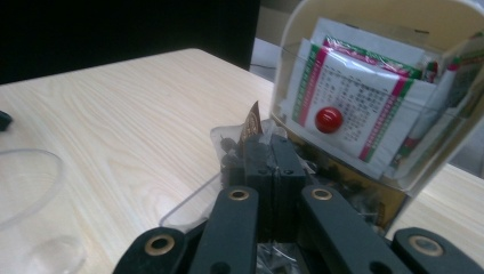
The small red knob is fixed in place; which horizontal direction should the cup be shifted to reach it?
Options: left | right

right

As the frame is displayed, does the small red knob sit down or up from the cup?
Options: up | down

up

Does the small red knob have a width above 0.03 meters?
Options: Yes | No

No

